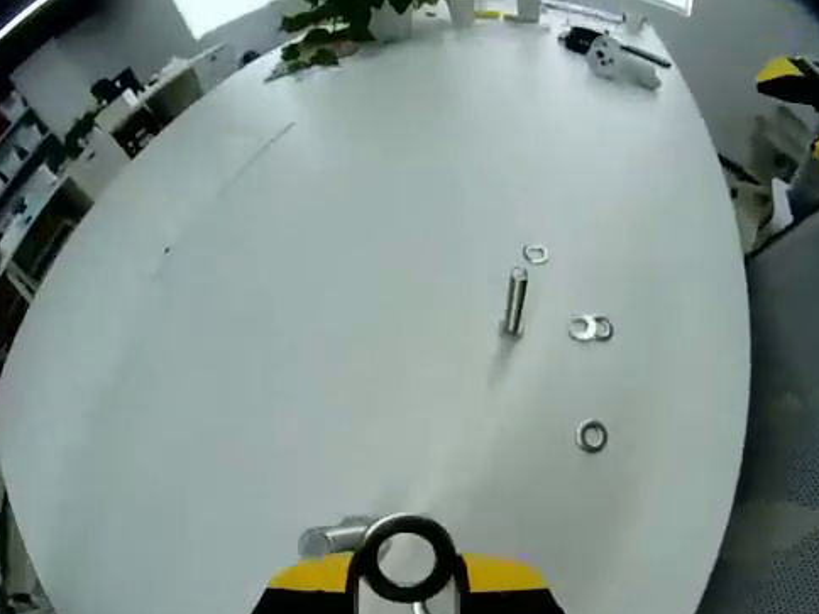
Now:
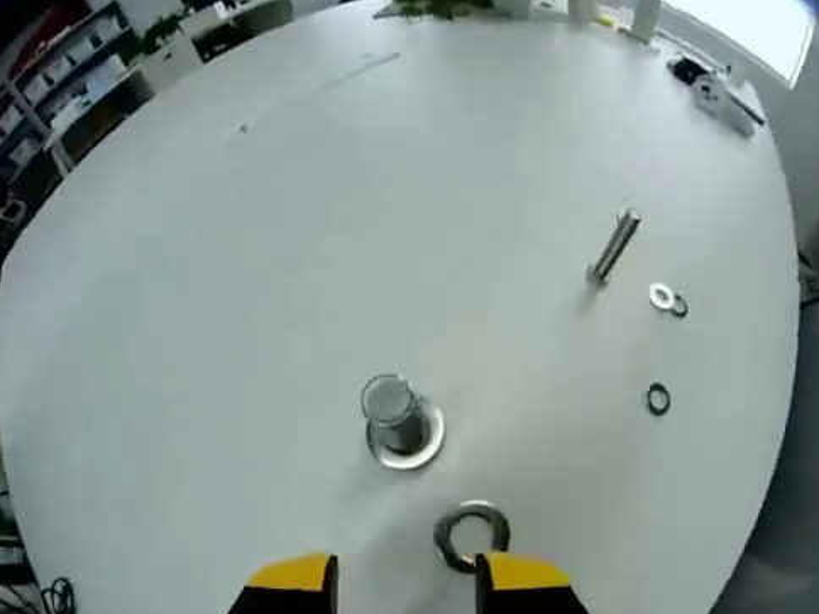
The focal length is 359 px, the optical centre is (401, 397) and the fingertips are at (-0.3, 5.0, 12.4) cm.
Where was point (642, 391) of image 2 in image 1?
[574, 433]
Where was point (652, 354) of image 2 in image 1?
[580, 391]
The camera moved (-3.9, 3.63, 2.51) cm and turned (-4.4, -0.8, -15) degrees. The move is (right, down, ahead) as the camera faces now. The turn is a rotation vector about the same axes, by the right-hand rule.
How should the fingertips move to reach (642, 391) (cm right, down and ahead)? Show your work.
Match in image 1: (574, 433)
Lens distortion: too large to triangulate
Estimated depth ≈ 17.3 cm
Right of the camera ≈ 13.9 cm
Down from the camera ≈ -0.3 cm
From the fingertips = (right, down, depth) - fingertips = (13.9, -0.3, 17.3) - (-0.3, 5.0, 12.4) = (14.2, -5.3, 4.9) cm
Would the fingertips close on that exact spot? no
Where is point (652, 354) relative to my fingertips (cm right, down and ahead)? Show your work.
Match in image 1: (580, 391)
Lens distortion: too large to triangulate
Estimated depth ≈ 17.9 cm
Right of the camera ≈ 15.4 cm
Down from the camera ≈ -2.6 cm
From the fingertips = (right, down, depth) - fingertips = (15.4, -2.6, 17.9) - (-0.3, 5.0, 12.4) = (15.7, -7.6, 5.5) cm
Would the fingertips close on that exact spot? no
